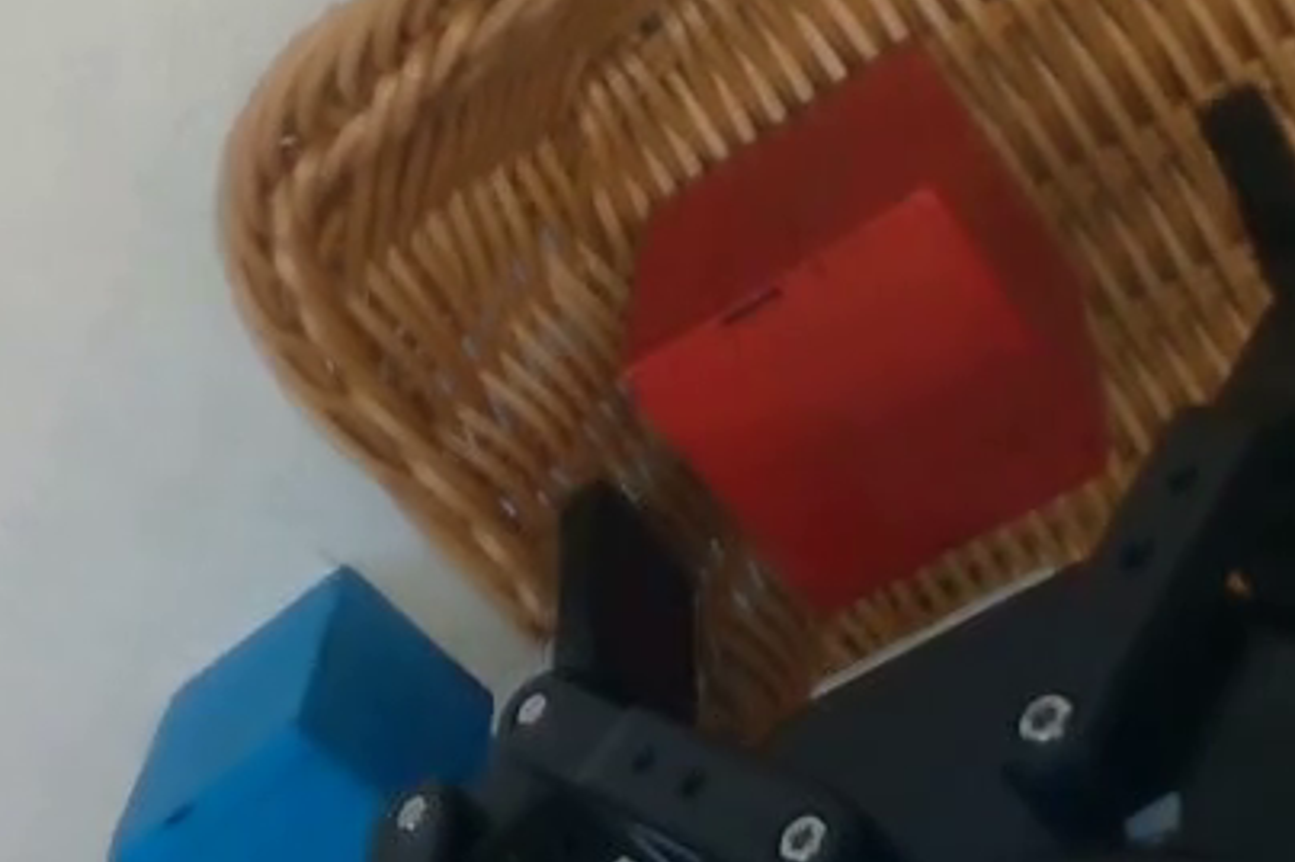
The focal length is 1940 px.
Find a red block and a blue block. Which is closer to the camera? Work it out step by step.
Red block: pixel (857, 338), depth ≈ 25.3 cm
Blue block: pixel (280, 754), depth ≈ 32.8 cm
Comparison: 25.3 < 32.8
Closer to the camera: red block
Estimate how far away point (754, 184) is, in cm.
27.8
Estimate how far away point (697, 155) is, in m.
0.298
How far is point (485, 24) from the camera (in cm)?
23.9
